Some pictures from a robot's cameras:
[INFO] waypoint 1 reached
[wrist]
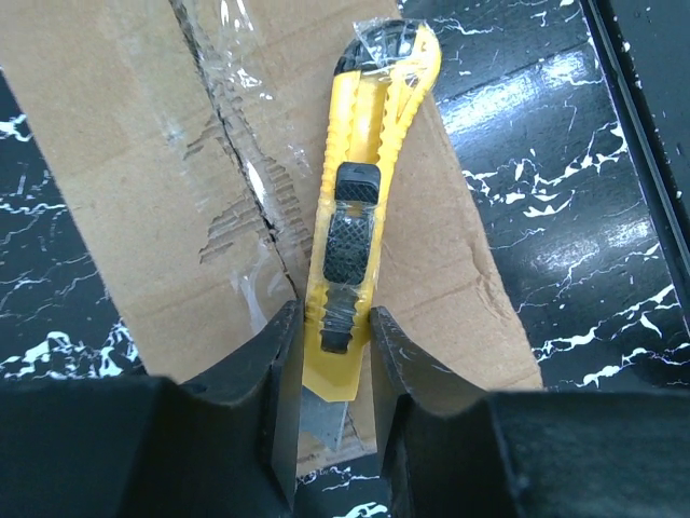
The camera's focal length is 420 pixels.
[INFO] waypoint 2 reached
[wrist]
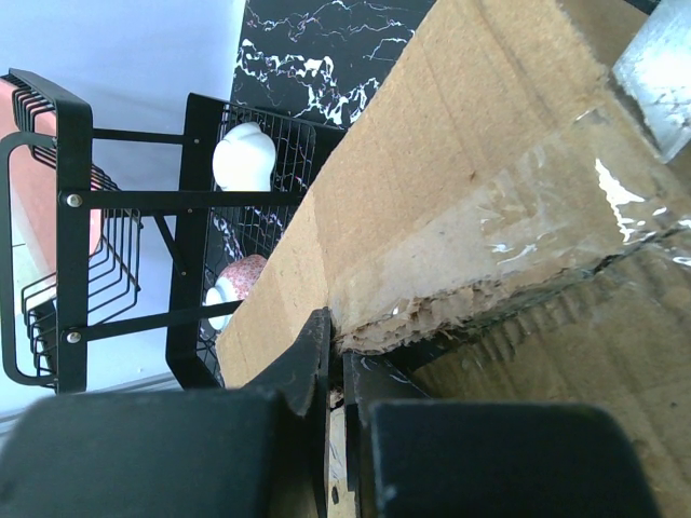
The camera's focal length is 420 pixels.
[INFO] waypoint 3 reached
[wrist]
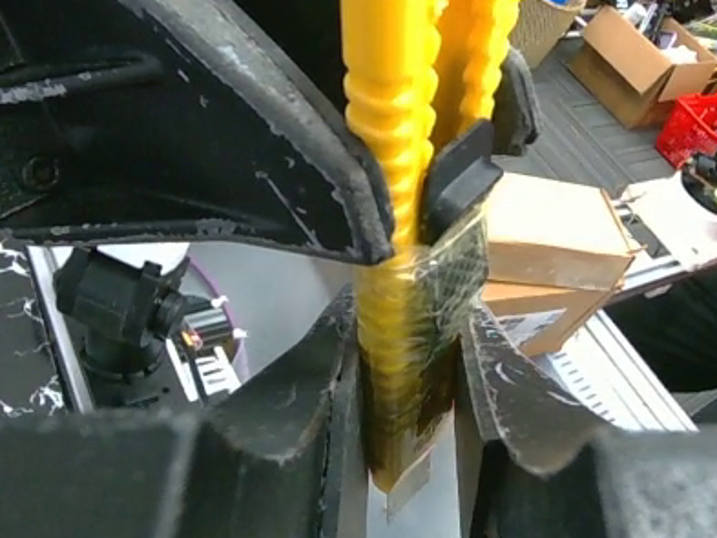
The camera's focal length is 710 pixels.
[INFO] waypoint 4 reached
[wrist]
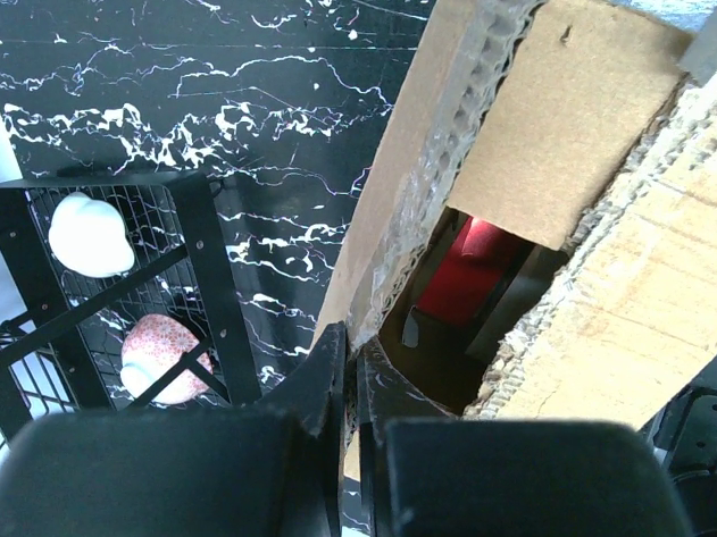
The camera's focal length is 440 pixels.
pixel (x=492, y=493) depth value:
3.3 centimetres.
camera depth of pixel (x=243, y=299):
49.2 centimetres.
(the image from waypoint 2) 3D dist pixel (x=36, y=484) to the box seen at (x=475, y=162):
8.3 centimetres.
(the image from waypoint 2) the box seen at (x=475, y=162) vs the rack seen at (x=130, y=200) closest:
The box.
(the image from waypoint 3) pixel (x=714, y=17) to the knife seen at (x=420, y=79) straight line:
367.9 centimetres.
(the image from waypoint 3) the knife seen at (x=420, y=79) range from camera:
7.1 centimetres.
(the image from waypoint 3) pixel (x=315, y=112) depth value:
7.5 centimetres.
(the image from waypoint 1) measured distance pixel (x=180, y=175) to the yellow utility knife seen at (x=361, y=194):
7.2 centimetres.
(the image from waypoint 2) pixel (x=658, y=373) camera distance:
6.4 centimetres.
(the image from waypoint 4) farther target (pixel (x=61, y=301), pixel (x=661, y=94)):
Pixel (x=61, y=301).
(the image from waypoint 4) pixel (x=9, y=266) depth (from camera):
50.9 centimetres.
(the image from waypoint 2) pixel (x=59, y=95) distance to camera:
25.3 centimetres.
